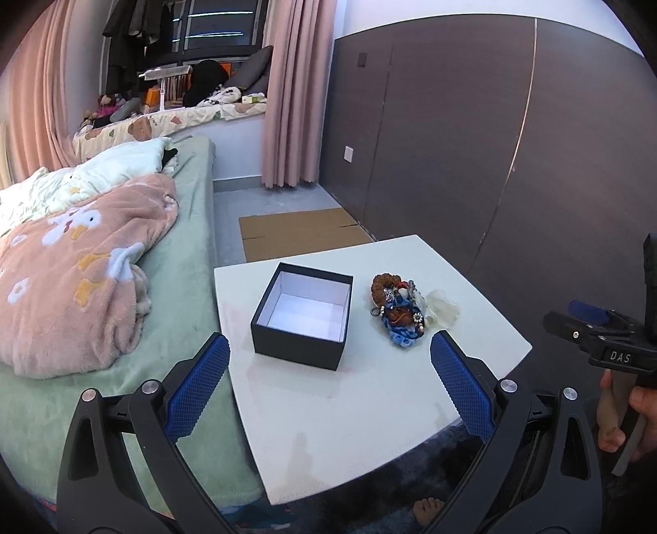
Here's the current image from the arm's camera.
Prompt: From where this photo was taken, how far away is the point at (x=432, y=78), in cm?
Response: 75.8

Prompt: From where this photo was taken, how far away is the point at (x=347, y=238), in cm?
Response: 137.6

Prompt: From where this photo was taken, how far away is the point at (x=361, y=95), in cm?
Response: 121.7

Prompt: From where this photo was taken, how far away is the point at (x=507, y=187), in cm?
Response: 62.0

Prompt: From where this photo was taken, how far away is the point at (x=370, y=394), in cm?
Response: 26.6

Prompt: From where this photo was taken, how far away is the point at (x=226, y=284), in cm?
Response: 38.3

